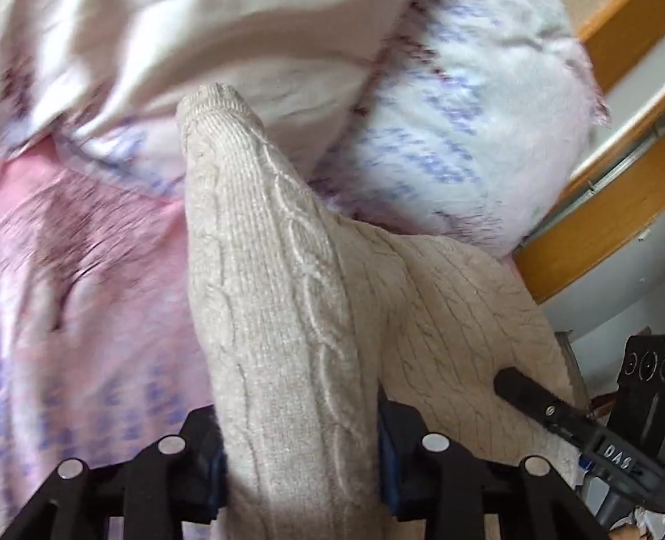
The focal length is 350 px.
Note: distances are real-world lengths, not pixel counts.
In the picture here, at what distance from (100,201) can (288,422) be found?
7.55 inches

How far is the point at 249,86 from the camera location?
0.581 ft

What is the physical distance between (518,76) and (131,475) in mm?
398

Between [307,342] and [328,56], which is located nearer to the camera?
[307,342]

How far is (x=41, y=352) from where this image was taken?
0.377ft

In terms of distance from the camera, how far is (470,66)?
0.261 m

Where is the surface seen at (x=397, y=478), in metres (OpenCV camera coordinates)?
(0.016, 0.049, 0.071)

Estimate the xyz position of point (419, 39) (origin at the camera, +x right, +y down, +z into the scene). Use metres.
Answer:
(0.078, -0.199, 0.248)

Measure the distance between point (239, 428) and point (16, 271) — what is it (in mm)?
157

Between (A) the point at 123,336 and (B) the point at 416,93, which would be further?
(B) the point at 416,93

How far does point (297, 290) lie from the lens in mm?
86

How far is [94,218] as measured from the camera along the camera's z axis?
0.574 ft

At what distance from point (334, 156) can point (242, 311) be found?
0.751 ft

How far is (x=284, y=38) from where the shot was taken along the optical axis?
0.166 meters

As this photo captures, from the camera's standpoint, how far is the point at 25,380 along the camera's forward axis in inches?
4.06

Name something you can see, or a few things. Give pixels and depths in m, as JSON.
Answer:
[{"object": "sweater", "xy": [284, 320], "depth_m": 0.083}, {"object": "pillows", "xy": [477, 138], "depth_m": 0.301}]

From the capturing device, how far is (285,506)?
67mm

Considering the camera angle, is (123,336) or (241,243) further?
(123,336)
